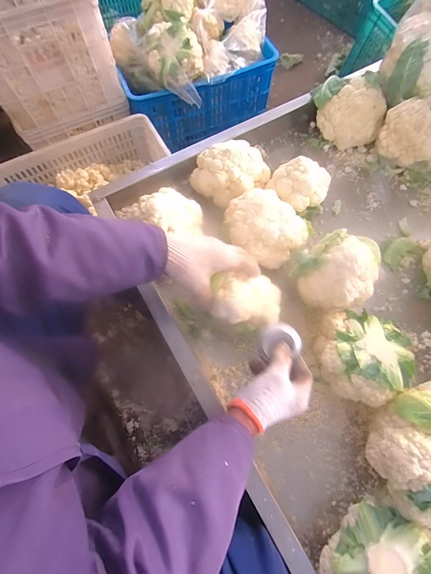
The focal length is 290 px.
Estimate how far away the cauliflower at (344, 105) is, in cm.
69.3
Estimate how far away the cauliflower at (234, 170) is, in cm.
62.5
